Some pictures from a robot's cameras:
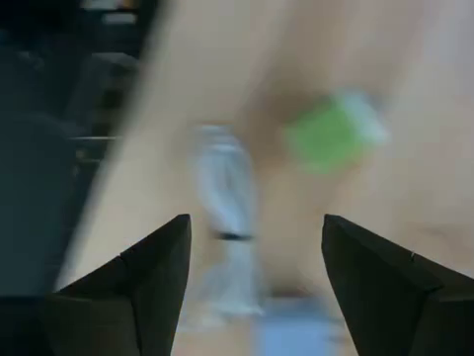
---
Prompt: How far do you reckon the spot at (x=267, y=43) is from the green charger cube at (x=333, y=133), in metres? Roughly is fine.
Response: Approximately 0.06 m.

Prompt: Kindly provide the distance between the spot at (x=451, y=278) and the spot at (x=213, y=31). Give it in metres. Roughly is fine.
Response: That's roughly 0.16 m.

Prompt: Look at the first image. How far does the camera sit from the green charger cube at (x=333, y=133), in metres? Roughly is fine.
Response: The camera is 0.18 m from the green charger cube at (x=333, y=133).

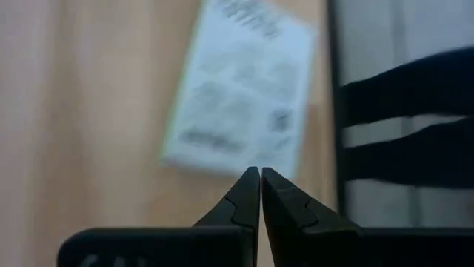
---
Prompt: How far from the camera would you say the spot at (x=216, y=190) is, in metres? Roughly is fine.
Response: Approximately 0.15 m.

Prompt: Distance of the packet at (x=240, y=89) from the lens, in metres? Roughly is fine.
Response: That's 0.16 m.

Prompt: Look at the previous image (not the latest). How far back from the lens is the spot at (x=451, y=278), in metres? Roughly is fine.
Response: It's 0.07 m away.

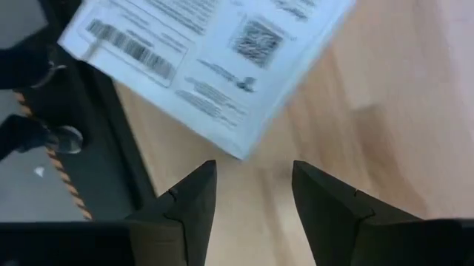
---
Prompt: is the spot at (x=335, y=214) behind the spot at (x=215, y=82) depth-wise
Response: no

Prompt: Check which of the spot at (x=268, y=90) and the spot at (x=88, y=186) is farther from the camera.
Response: The spot at (x=88, y=186).

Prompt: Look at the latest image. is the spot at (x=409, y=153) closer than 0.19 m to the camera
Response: yes

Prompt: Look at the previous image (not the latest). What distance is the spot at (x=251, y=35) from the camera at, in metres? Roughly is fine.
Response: 0.17 m or so.

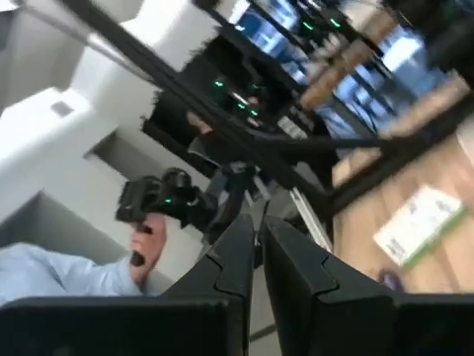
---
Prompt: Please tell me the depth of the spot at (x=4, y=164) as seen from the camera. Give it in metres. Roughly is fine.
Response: The spot at (x=4, y=164) sits about 3.49 m away.

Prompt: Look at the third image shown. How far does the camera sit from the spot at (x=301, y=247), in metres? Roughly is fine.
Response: I'd say 0.11 m.

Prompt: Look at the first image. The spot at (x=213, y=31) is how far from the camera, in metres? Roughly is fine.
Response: Close to 0.17 m.

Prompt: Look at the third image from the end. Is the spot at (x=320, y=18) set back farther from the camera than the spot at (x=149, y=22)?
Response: yes

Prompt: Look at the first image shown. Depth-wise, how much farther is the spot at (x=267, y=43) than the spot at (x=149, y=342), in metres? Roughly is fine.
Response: Roughly 0.11 m.

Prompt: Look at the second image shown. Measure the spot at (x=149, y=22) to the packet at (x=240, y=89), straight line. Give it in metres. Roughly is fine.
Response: Roughly 0.07 m in a straight line.

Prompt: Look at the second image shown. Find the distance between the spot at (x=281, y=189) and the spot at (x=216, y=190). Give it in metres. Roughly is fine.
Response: roughly 0.07 m

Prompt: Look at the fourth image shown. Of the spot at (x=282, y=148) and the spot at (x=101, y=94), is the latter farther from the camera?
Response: yes

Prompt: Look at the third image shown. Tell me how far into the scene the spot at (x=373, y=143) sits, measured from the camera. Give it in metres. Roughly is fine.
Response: It's 0.10 m away.

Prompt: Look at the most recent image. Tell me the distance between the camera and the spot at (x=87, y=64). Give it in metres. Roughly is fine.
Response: 4.17 m or so.

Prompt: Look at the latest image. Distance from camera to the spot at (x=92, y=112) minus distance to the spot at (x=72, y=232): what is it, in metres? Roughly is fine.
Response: Around 0.72 m, I think.

